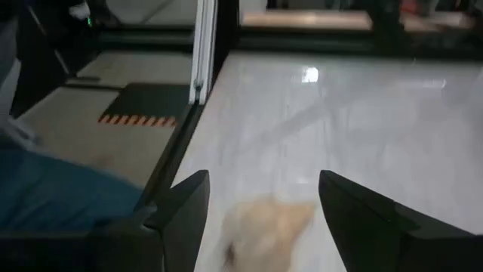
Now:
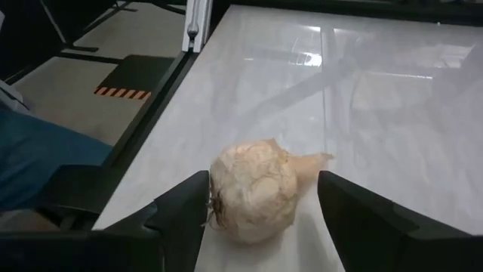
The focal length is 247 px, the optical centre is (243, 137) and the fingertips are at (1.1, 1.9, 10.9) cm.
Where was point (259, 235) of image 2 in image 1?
out of view
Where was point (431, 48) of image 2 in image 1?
[409, 84]
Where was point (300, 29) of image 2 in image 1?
[294, 73]
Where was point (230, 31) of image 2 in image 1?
[232, 80]
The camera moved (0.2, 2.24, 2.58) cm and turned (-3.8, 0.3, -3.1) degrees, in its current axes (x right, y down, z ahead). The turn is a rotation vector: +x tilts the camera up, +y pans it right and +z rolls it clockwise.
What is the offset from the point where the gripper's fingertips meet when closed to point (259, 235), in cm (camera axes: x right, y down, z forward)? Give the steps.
Same point in image 1: out of view, so can't triangulate
Depth by eye ≈ 9.0 cm
Right of the camera = (x - centre x) * depth / focal length = (259 - 243) * 9.0 / 247 = 0.6 cm
Down from the camera = (y - centre y) * depth / focal length = (235 - 137) * 9.0 / 247 = 3.6 cm
From the fingertips = (right, down, depth) - fingertips = (0.6, 3.6, 9.0) - (1.1, 1.9, 10.9) = (-0.5, 1.7, -1.9) cm
Would the fingertips close on that exact spot? yes
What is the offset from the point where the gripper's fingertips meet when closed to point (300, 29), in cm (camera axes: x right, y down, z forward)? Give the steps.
Same point in image 1: (294, 73)
Lens distortion: small
Corrected for the turn = (294, 73) rotated by (3.8, -0.3, 3.1) degrees = (298, 58)
Shift in y = 58 - 29 = 29 px
Pixels from centre = 58 - 137 = -79 px
Depth = (focal length * move down - pixels from centre * move ahead) / shift = (247 * 2.24 - (-79) * 2.58) / 29 = (553.28 - (-203.82)) / 29 = 757.1 / 29 = 26.1 cm
Right of the camera = (x - centre x) * depth / focal length = (300 - 243) * 26.1 / 247 = 6.0 cm
Down from the camera = (y - centre y) * depth / focal length = (29 - 137) * 26.1 / 247 = -11.4 cm
From the fingertips = (right, down, depth) - fingertips = (6.0, -11.4, 26.1) - (1.1, 1.9, 10.9) = (4.9, -13.3, 15.2) cm
Would the fingertips close on that exact spot? no
